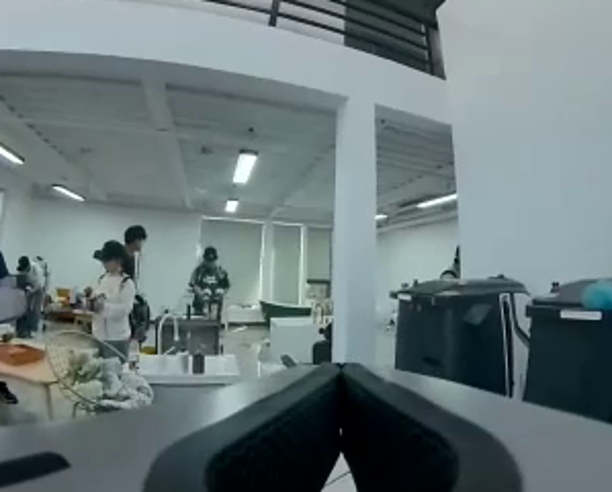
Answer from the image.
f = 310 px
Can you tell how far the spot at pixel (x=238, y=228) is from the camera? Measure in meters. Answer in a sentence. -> The estimated depth of the spot at pixel (x=238, y=228) from the camera is 5.832 meters.
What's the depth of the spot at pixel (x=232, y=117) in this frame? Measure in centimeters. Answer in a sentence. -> The range from the camera to the spot at pixel (x=232, y=117) is 295.0 centimeters.
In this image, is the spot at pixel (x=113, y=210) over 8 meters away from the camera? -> no
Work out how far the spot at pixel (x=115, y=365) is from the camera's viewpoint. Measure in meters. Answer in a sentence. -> Seen from the camera, the spot at pixel (x=115, y=365) lies at a depth of 1.434 meters.
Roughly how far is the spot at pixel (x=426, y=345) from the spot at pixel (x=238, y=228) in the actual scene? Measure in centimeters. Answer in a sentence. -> The distance from the spot at pixel (x=426, y=345) to the spot at pixel (x=238, y=228) is 485.1 centimeters.
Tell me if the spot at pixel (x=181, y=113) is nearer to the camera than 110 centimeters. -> no
